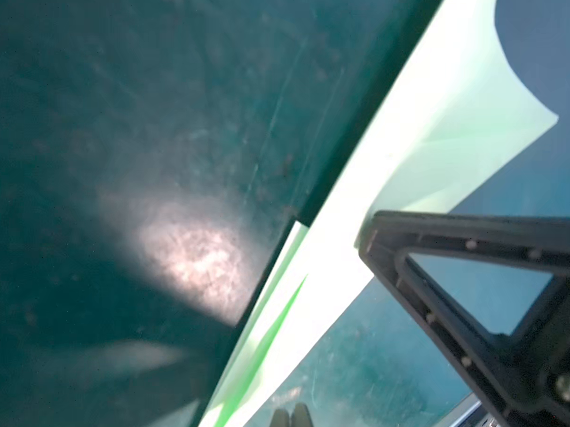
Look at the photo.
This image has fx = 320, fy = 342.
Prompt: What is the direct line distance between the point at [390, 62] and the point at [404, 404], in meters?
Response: Estimated: 0.203 meters.

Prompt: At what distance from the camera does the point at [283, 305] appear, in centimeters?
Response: 10.5 centimeters.

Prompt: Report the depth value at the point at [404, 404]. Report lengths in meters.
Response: About 0.207 meters.

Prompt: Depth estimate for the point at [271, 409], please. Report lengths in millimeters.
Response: 121 millimeters from the camera.

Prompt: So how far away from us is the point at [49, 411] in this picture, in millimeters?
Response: The camera is 72 millimeters from the point at [49, 411].

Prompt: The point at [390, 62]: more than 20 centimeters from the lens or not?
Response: no

